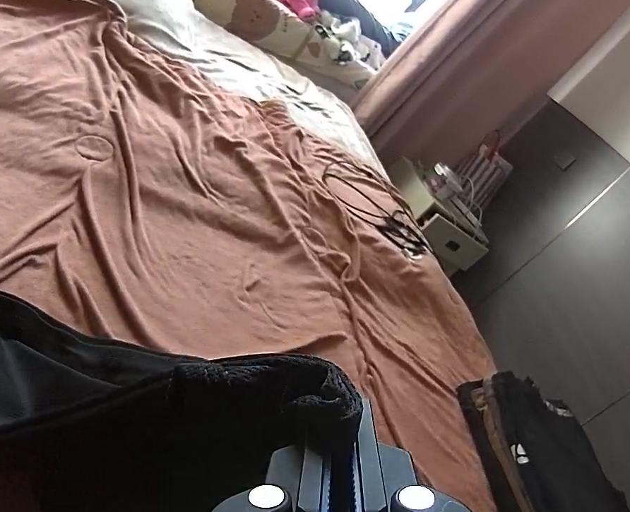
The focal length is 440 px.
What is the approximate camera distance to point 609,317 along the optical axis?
1303 millimetres

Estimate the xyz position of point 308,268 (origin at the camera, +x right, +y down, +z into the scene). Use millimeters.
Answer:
(-9, 19, 663)

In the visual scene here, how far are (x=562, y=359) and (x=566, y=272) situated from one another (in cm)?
34.5

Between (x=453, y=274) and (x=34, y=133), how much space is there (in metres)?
1.69

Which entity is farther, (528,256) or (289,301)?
(528,256)

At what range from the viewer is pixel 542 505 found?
0.47 m

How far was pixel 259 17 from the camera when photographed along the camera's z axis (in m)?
1.45

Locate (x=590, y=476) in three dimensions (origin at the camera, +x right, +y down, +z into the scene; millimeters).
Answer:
(472, 369, 562)

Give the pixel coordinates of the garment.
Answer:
(65,408)

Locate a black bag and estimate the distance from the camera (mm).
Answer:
[545,457], 529 mm

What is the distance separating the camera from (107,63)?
65.8 centimetres

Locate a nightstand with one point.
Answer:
(446,224)

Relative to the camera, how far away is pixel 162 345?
389 millimetres

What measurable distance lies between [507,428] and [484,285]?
1.29 m

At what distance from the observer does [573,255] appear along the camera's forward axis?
1499 millimetres

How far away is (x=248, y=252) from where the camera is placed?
600 mm

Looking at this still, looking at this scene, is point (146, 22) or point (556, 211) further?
point (556, 211)

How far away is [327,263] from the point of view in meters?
0.70

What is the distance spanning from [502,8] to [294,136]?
1.19 meters

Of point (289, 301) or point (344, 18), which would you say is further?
point (344, 18)
